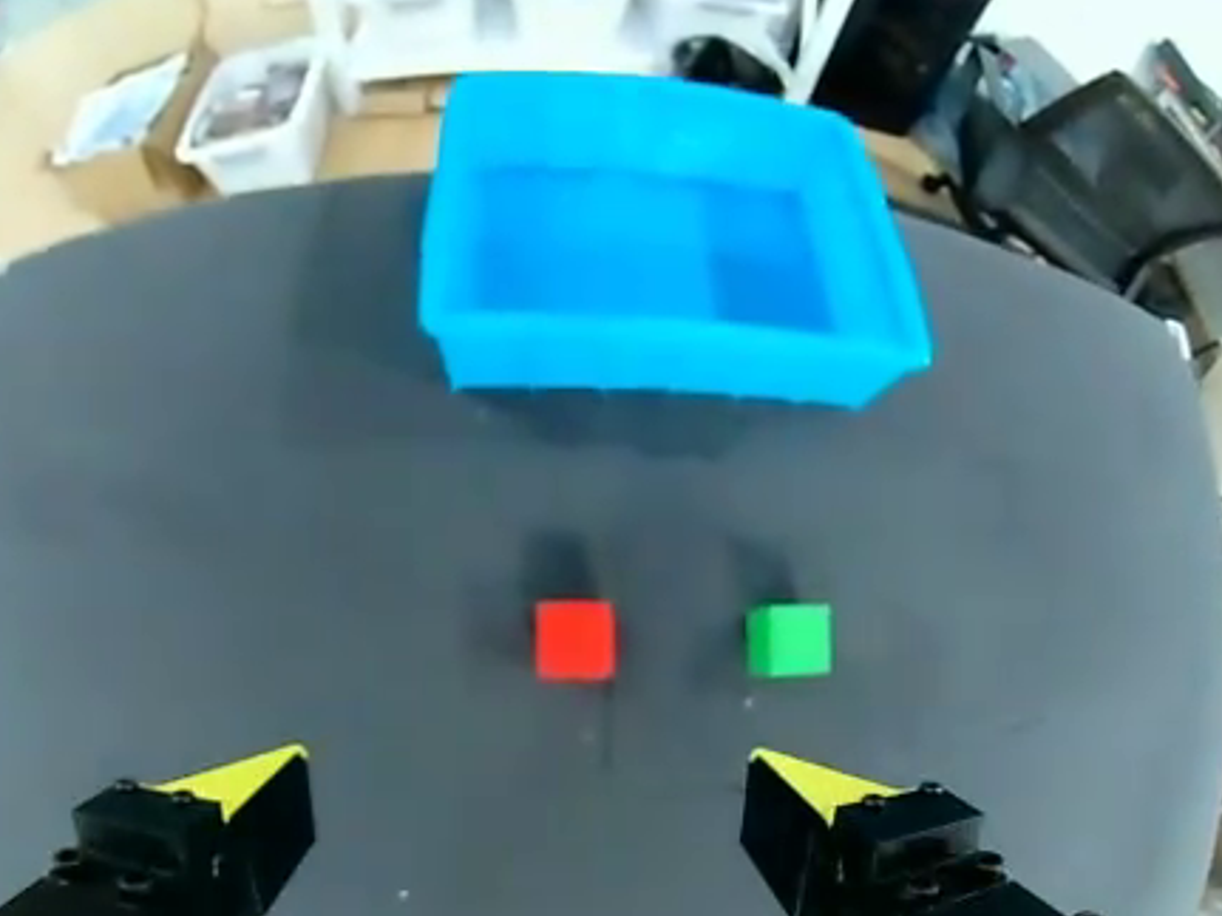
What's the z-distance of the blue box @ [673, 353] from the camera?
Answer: Close to 24.3 cm.
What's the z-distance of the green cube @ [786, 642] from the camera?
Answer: Close to 24.0 cm.
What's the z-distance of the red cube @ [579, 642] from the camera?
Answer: Close to 23.9 cm.
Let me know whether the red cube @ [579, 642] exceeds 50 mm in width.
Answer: no
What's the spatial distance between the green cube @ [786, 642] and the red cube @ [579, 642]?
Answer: About 9.1 cm.
